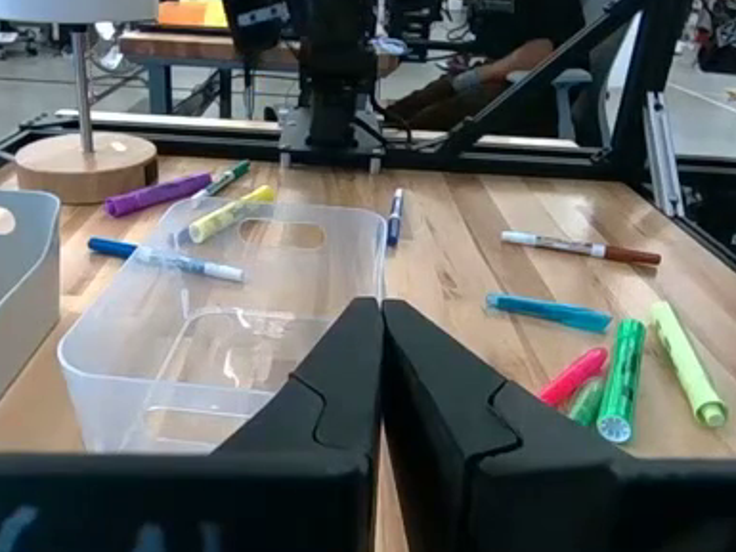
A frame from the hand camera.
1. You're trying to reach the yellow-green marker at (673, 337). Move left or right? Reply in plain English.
I'm going with right.
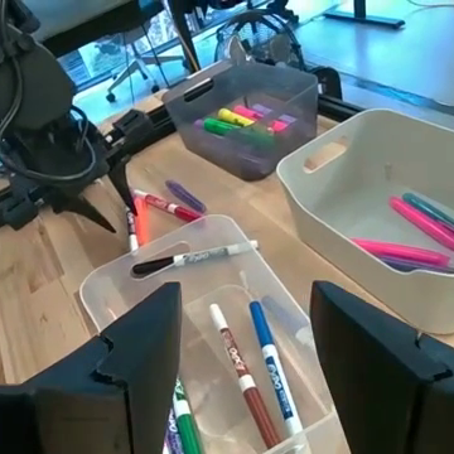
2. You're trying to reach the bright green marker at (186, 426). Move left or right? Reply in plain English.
I'm going with left.
